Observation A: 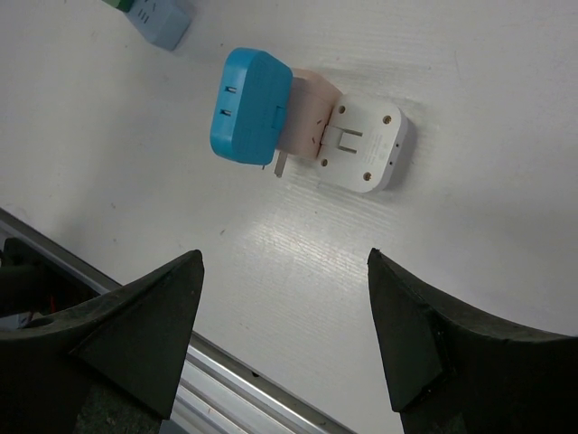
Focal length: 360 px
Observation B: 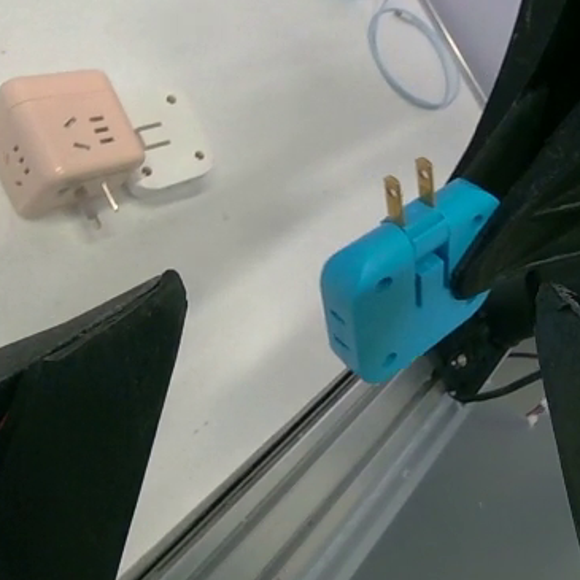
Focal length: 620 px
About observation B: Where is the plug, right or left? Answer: right
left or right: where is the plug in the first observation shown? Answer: left
